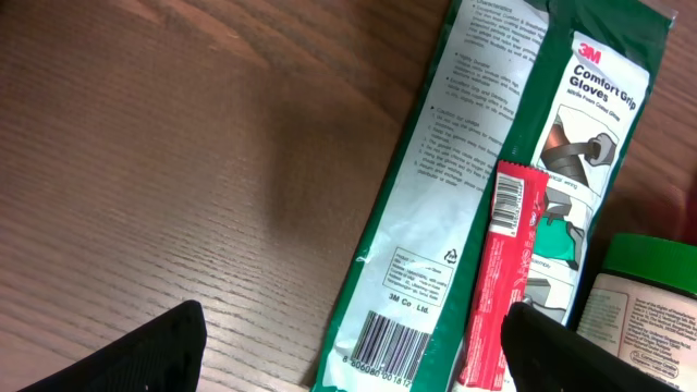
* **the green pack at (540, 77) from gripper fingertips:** 7.2 inches
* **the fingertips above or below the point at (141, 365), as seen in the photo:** above
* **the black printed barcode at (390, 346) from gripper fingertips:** 4.3 inches
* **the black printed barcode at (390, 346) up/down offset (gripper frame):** down 3.4 inches
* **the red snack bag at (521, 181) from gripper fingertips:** 5.7 inches
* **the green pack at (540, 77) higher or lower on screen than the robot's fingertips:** higher
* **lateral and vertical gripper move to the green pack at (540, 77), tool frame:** right 4.3 inches, up 1.8 inches
